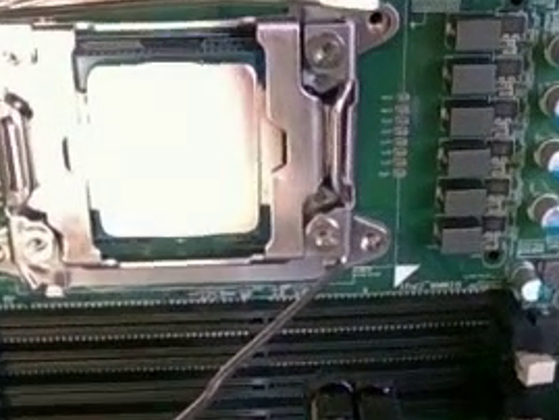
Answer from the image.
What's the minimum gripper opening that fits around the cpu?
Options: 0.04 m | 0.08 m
0.04 m
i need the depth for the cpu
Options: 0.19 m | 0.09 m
0.19 m
